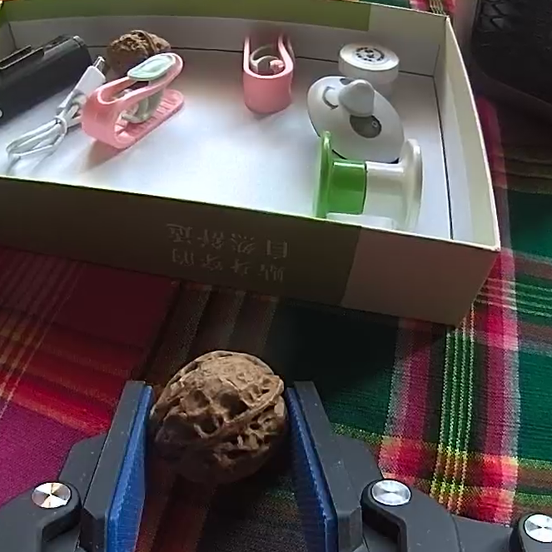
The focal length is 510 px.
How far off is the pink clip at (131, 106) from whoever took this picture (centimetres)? Close to 19.1 centimetres.
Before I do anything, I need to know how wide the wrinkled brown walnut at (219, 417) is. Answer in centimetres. I'd put it at 2.7 centimetres.
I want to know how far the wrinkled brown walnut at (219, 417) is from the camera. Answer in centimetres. Its depth is about 10.3 centimetres.
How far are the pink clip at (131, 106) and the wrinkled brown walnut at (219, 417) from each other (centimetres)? It comes to 13.3 centimetres.
